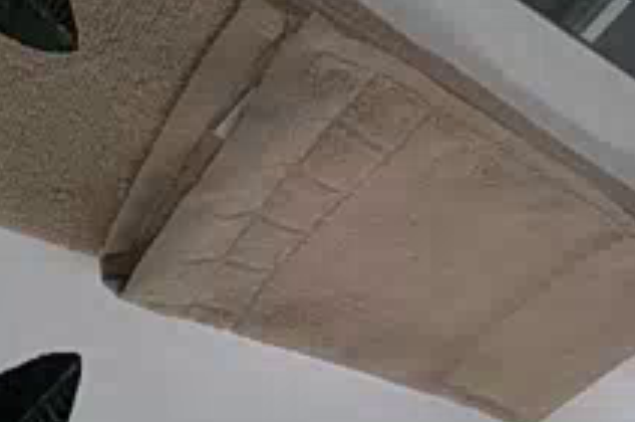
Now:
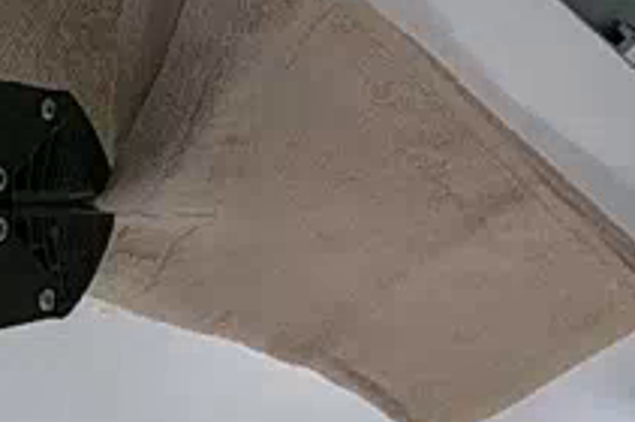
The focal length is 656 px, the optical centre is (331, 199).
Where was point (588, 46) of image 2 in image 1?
[583, 58]
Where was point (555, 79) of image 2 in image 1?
[557, 89]
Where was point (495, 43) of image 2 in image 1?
[496, 64]
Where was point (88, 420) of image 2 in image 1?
out of view
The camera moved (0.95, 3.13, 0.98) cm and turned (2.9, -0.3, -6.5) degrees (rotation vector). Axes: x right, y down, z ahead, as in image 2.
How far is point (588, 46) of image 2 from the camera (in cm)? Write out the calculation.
Match in image 1: (583, 58)
Lens distortion: small
With the camera's turn undone = (583, 58) rotated by (-2.9, 0.3, 6.5) degrees = (597, 121)
Disparity in y = 121 - 46 = 75 px
Pixels from centre = 121 - 199 = -78 px
Depth = (focal length * move down - pixels from centre * move ahead) / disparity = (656 * 3.13 - (-78) * 0.98) / 75 = (2053.28 - (-76.44)) / 75 = 2129.72 / 75 = 28.4 cm
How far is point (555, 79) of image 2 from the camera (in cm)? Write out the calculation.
Match in image 1: (557, 89)
Lens distortion: small
With the camera's turn undone = (557, 89) rotated by (-2.9, 0.3, 6.5) degrees = (569, 149)
Disparity in y = 149 - 79 = 70 px
Pixels from centre = 149 - 199 = -50 px
Depth = (focal length * move down - pixels from centre * move ahead) / disparity = (656 * 3.13 - (-50) * 0.98) / 70 = (2053.28 - (-49)) / 70 = 2102.28 / 70 = 30.0 cm
